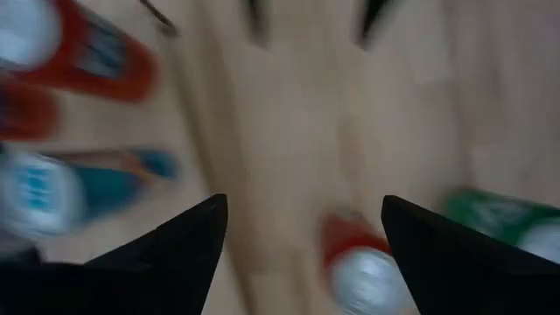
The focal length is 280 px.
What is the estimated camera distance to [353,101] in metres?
0.316

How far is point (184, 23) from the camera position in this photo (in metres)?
0.326

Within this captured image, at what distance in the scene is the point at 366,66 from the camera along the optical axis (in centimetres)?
31.3

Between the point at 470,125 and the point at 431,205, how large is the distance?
3.81 inches

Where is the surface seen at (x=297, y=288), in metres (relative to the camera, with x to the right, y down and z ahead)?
(0.018, 0.151, 0.332)

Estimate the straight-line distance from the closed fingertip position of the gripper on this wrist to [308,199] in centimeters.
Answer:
21.9

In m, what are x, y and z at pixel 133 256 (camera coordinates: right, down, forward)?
(-0.032, 0.021, 0.061)

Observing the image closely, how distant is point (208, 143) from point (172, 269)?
0.277 metres

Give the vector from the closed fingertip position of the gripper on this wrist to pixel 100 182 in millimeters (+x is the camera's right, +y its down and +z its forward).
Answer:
(-122, -5, 64)

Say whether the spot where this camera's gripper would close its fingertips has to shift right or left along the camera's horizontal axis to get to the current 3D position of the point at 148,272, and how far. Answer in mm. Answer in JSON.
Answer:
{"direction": "left", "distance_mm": 36}

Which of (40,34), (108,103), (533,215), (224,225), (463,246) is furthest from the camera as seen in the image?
(108,103)

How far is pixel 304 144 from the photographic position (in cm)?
32.3

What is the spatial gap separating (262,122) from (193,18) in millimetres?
144

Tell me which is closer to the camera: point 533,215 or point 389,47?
point 533,215

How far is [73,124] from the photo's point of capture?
11.56 inches

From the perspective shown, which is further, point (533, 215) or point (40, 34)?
point (533, 215)

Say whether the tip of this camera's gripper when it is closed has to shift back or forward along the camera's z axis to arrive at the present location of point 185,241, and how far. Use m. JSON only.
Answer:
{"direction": "back", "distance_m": 0.039}

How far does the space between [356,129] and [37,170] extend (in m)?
0.276

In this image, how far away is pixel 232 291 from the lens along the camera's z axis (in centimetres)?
29.1

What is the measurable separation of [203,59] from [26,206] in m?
0.225

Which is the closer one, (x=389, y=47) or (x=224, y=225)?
(x=224, y=225)

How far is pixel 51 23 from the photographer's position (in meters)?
0.166

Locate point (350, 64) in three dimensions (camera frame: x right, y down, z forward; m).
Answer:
(0.076, -0.107, 0.314)

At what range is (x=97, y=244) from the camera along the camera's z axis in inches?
11.73

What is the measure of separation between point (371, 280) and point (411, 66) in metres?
0.231

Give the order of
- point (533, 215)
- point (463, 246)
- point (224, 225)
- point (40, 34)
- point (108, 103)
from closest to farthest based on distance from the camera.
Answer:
point (463, 246), point (224, 225), point (40, 34), point (533, 215), point (108, 103)

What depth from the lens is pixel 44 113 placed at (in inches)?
10.37
